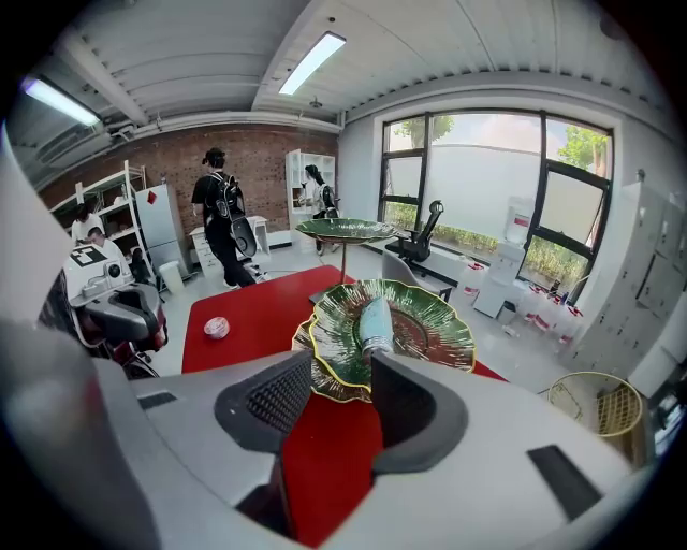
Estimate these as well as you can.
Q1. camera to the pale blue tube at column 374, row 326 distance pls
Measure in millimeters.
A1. The depth is 177 mm.

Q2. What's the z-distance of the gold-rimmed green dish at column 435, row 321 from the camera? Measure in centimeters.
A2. About 21.0 cm from the camera.

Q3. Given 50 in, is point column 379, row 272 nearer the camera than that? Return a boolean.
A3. false

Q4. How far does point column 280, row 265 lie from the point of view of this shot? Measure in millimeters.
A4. Point column 280, row 265 sits about 2656 mm away.

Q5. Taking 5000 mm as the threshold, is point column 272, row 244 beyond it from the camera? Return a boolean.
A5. false

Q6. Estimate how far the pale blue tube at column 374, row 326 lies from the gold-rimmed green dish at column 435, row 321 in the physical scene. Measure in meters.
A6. ~0.102 m

